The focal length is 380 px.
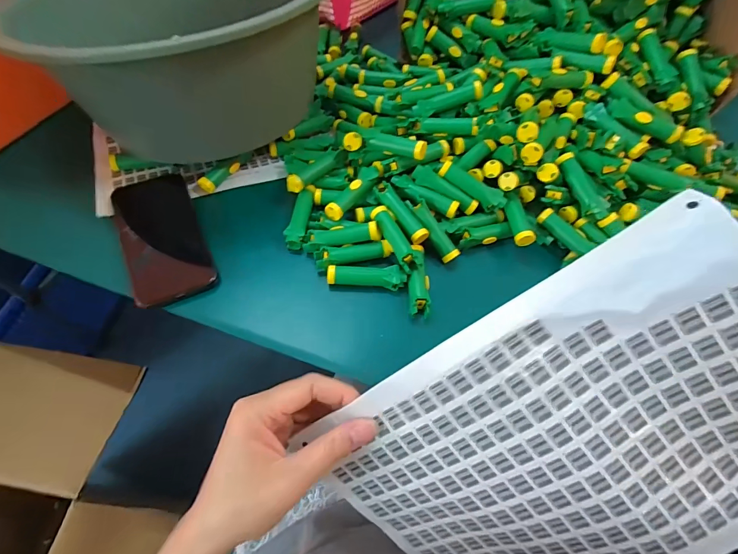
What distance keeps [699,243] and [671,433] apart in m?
0.12

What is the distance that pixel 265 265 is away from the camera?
41.2cm

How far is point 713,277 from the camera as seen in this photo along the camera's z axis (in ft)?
0.61

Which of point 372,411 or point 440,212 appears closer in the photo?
point 372,411

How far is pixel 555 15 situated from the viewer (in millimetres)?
462

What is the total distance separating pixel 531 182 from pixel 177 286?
41.6 centimetres

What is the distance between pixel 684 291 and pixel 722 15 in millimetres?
558

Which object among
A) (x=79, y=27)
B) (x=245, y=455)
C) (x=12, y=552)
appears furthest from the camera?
(x=12, y=552)

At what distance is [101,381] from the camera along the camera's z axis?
66.0cm

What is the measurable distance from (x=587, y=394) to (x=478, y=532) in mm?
132

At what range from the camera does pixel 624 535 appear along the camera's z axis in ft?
0.76

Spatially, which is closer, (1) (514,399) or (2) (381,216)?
(1) (514,399)

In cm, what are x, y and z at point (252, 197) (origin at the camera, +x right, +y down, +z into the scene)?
(-14.2, -9.7, 45.6)

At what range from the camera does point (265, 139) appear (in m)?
0.45

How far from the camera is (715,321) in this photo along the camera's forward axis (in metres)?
0.20

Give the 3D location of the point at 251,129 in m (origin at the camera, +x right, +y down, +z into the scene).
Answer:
(-0.132, -0.166, 0.423)

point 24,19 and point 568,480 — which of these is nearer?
point 568,480

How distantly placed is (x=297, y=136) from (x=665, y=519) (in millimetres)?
492

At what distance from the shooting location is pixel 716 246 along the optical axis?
0.18 meters

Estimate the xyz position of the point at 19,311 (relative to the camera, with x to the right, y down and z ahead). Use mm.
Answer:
(-760, 74, 817)

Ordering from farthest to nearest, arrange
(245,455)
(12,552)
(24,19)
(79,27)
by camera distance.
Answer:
1. (12,552)
2. (79,27)
3. (24,19)
4. (245,455)

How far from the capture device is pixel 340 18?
63.1 centimetres

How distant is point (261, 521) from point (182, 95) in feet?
1.22
